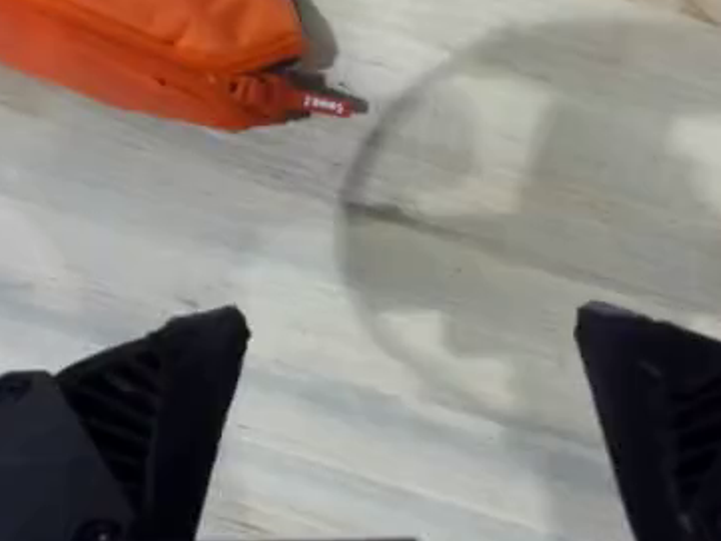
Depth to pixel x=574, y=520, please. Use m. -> 0.404 metres.
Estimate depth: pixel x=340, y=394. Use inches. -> 16.0 inches.
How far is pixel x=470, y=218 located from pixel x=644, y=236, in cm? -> 8.8 centimetres.
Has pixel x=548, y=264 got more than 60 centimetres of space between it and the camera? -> No.
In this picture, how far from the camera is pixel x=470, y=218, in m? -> 0.373 metres.
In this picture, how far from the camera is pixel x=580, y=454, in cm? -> 39.4 centimetres.
